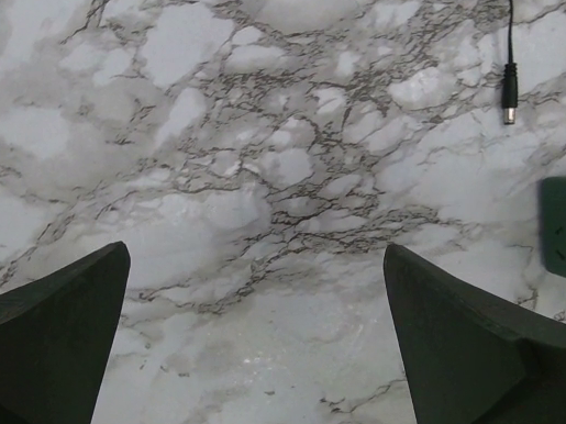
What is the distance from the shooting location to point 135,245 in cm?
26.0

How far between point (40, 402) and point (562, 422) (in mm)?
99

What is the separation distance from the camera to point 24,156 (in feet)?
0.833

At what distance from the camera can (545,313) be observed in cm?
27.0

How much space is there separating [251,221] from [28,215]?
0.444ft

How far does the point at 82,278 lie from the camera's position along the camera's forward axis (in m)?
0.113

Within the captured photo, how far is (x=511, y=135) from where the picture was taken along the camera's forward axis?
0.261 metres

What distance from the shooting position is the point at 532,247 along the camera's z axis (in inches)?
10.47

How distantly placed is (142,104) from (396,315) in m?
0.192

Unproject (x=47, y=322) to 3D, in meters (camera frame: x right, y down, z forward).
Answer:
(-0.053, 0.025, 0.096)

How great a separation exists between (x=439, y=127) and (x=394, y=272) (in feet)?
0.491

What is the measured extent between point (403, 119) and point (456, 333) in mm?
187

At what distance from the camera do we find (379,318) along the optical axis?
0.876 ft

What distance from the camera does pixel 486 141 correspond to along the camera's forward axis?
260 millimetres

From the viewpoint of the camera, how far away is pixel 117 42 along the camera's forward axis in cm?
25.0

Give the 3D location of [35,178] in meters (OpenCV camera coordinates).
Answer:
(-0.149, -0.020, 0.255)

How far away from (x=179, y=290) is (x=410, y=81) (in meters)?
0.188

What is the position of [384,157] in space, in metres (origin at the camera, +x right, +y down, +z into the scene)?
(0.061, -0.033, 0.260)
